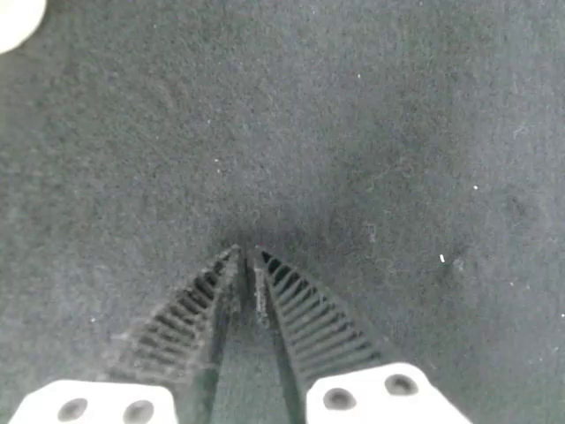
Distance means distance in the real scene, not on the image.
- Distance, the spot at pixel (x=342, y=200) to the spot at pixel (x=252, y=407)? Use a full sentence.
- Taking depth into account, the spot at pixel (x=342, y=200) and the spot at pixel (x=252, y=407) are 3.0 inches apart.
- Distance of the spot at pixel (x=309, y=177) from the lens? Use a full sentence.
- The camera depth at the spot at pixel (x=309, y=177) is 5.4 inches.
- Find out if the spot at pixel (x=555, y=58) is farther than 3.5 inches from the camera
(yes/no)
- yes
